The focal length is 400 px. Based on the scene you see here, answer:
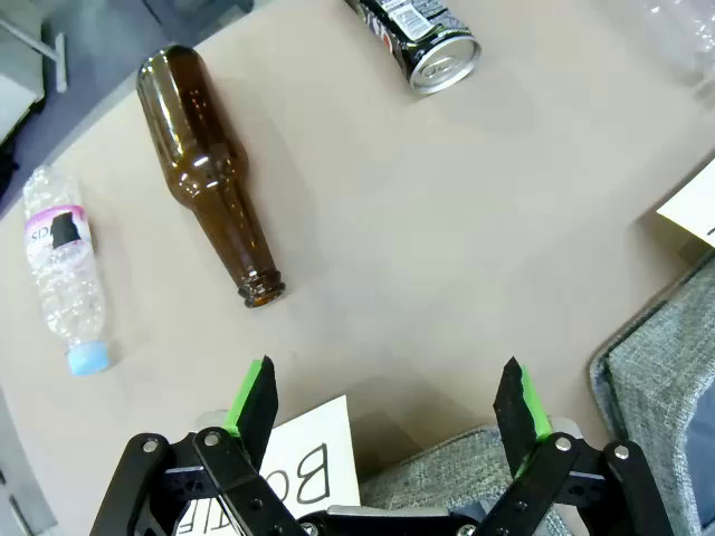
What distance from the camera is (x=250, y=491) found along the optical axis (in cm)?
7.5

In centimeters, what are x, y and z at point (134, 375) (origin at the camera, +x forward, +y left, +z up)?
(25.8, 16.9, -6.4)

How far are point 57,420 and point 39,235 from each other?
0.165 m

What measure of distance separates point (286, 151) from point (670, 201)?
25.6 centimetres

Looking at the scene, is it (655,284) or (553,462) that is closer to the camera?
(553,462)

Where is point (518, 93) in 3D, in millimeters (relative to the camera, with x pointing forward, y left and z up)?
(234, -102, 130)

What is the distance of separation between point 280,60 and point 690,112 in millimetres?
317

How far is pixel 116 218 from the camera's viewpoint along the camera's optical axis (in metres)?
0.271

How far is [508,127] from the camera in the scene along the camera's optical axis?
23.3 cm

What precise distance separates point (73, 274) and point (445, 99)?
28.6 cm

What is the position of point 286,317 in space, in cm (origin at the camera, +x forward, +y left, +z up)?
(24.4, 4.9, -1.8)

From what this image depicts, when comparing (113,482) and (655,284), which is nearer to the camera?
(113,482)

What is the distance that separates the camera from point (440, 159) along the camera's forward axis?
23.8 cm

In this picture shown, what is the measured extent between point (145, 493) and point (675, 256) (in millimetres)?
292

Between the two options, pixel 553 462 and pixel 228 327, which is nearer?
pixel 553 462

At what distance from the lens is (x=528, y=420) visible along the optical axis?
103mm

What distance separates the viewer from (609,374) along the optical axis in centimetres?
20.4

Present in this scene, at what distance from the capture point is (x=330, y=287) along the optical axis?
0.792 feet

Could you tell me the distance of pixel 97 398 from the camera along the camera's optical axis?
0.262 m

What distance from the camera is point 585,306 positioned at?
21.6cm

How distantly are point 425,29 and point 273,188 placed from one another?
139 mm
